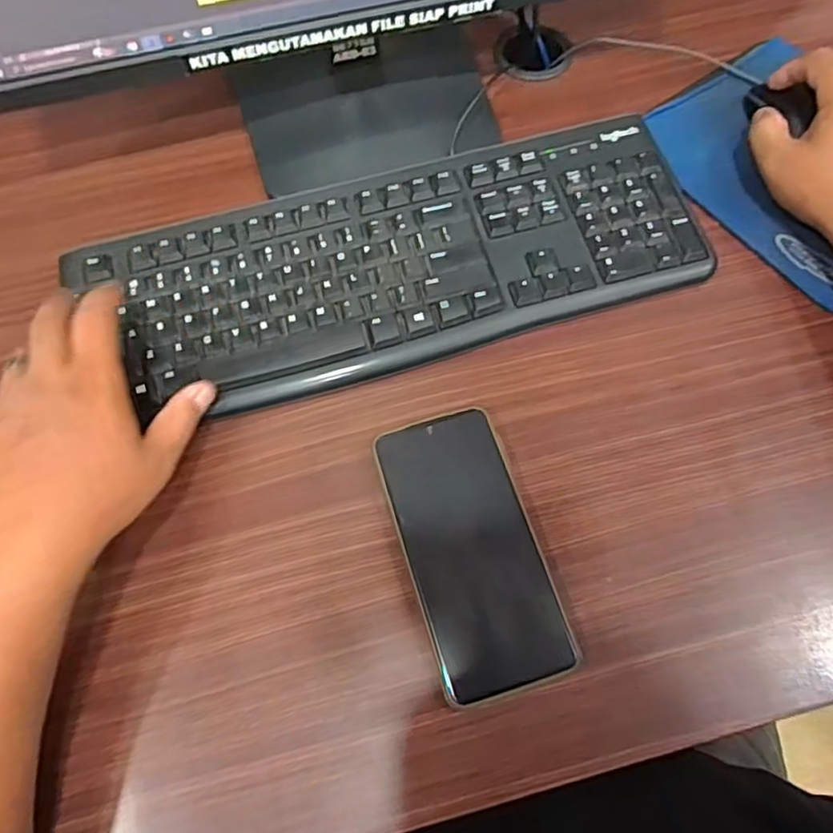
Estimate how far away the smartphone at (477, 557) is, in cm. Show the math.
Edge pixels: (427, 420), (519, 690)
Real span across the line of sight ≈ 16.9 cm
Span in the image = √((519 − 427)² + (690 − 420)²) = 285 px
Focal length ≈ 630 px
Distance from the camera = focal length × real span / span in the image = 630 × 16.9 / 285 = 37.4 cm
